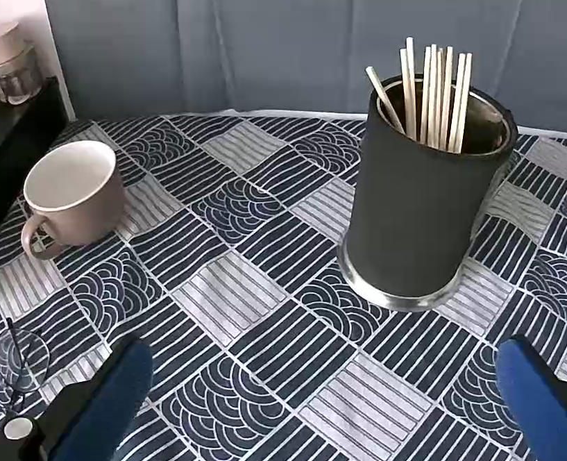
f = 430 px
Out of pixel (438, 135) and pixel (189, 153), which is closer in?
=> pixel (438, 135)
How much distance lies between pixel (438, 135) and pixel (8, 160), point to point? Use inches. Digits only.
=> 18.2
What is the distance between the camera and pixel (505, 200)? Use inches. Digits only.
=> 17.2
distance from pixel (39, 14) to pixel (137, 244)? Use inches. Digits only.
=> 13.5
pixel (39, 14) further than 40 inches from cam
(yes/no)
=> No.
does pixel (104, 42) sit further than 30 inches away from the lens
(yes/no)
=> No.
